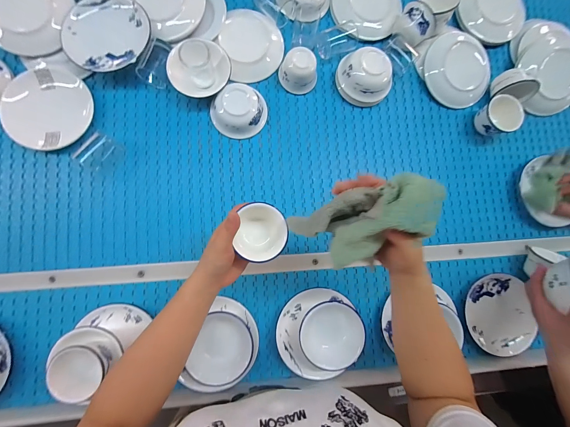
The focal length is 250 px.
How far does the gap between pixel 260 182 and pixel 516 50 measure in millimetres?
648

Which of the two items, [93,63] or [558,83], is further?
[558,83]

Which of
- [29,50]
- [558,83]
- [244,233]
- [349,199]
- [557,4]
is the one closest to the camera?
[349,199]

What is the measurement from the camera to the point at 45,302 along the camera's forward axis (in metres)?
0.439

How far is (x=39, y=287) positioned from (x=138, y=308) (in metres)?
0.176

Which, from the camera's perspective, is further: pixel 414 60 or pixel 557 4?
pixel 557 4

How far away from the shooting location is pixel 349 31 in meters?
0.498

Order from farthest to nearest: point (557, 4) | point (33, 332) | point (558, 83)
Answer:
point (557, 4) > point (558, 83) > point (33, 332)

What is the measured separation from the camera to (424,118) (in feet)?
1.788

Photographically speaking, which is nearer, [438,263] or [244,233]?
[244,233]

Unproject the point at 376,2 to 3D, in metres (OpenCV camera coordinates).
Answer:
(0.193, -0.447, 0.532)

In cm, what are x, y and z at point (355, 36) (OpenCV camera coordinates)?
(14.1, -35.6, 50.4)

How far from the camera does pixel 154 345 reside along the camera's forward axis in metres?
0.305

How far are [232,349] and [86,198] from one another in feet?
1.258

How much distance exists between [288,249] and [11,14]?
25.65 inches

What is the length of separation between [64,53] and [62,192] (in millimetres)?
249

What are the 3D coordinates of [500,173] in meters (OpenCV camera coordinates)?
(0.469, -0.088, 0.548)

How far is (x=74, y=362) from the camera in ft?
1.266

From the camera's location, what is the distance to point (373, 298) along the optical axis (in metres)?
0.491

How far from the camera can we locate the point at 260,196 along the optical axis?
49.0cm

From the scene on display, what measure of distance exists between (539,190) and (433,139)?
0.248 m

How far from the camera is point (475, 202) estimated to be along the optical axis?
537 mm

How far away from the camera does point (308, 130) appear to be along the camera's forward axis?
514mm
